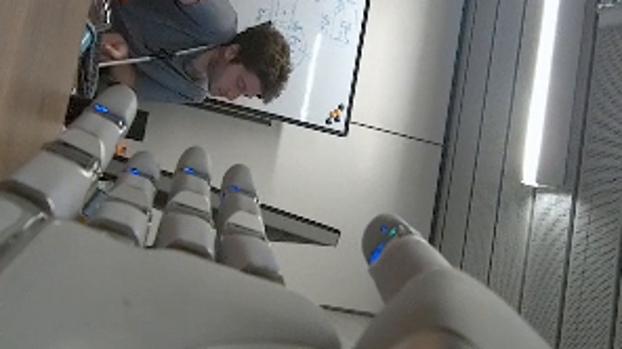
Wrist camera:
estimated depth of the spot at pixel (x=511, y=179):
6.9ft
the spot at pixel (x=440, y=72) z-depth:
8.3ft
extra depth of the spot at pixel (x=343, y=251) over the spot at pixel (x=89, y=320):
7.8ft
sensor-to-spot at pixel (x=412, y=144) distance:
8.2ft
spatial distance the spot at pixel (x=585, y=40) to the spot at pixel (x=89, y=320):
6.9ft
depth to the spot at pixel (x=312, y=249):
7.8ft
